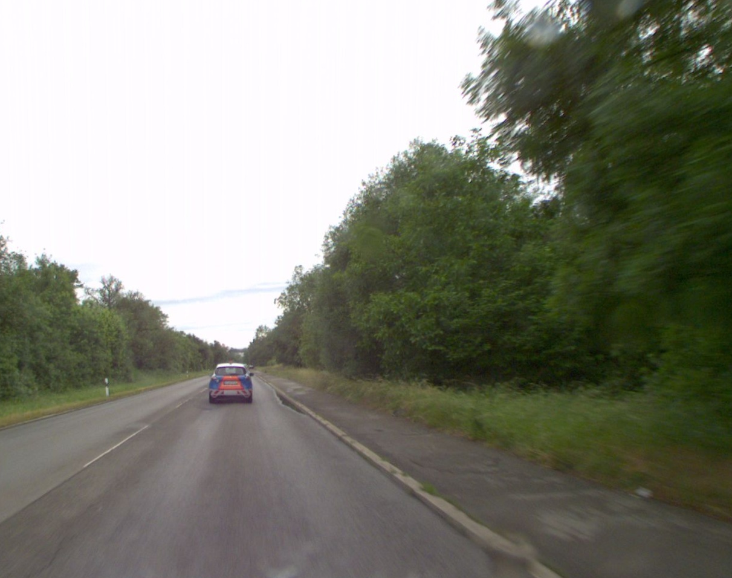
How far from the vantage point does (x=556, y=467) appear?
7788 millimetres

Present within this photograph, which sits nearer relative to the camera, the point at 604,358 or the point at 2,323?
the point at 604,358

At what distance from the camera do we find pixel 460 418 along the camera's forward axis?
11.8m

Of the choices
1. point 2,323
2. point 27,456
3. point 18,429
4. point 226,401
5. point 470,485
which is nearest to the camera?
point 470,485

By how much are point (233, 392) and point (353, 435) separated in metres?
10.8

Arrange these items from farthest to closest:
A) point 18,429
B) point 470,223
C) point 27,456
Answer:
point 470,223, point 18,429, point 27,456

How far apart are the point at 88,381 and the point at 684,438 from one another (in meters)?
36.9

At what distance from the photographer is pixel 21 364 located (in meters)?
27.6

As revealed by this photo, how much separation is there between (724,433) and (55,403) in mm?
23255

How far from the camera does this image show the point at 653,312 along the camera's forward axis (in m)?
5.38

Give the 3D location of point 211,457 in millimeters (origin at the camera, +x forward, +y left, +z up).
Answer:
(8634, 2422, -2572)

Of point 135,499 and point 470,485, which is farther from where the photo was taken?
point 470,485

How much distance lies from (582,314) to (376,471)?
313 cm

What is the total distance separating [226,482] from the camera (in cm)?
693

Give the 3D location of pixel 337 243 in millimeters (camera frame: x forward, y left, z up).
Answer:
(26967, 1535, 1937)

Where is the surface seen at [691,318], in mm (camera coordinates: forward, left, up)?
(5166, -2373, -263)

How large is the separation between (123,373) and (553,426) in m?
47.6

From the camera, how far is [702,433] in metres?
6.77

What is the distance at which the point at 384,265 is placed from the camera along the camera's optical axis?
1954 centimetres

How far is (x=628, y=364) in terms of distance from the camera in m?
15.3

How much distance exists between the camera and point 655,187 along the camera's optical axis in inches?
218

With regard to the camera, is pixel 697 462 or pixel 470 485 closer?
pixel 697 462

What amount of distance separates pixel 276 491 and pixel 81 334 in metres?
37.1
